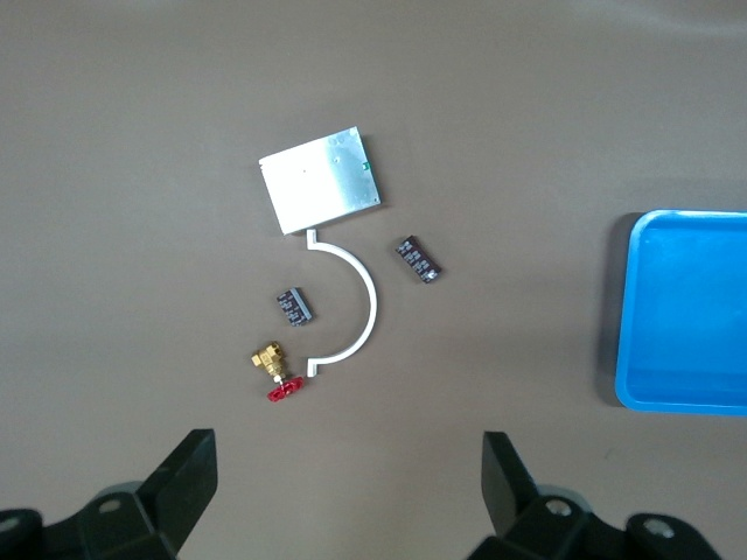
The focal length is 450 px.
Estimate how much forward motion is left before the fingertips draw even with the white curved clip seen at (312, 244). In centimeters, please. 43.0 cm
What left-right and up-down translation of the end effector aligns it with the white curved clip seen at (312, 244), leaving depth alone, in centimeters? 7.4 cm left and 7.7 cm up
